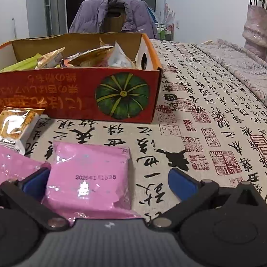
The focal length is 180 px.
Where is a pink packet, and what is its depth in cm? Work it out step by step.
Location: (88, 178)
Edge pixels: (48, 178), (128, 185)
Apparent size = sqrt((128 - 48)**2 + (185 - 178)**2) = 80 px
True size ~ 5.5 cm
Distance from the camera = focal length * true size / apparent size = 180 * 5.5 / 80 = 12.4 cm
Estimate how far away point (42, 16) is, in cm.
262.4
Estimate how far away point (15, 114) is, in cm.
18.9
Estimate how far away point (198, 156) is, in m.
0.17
